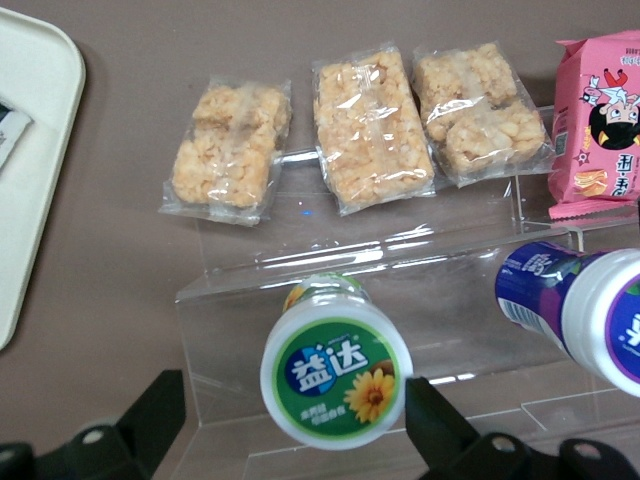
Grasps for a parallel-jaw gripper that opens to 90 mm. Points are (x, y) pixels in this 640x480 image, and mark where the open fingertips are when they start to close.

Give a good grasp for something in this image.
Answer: [[176, 135], [298, 155]]

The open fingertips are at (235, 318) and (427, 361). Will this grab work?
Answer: Yes

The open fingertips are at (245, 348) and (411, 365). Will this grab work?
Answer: Yes

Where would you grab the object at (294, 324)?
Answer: [[246, 358], [417, 341]]

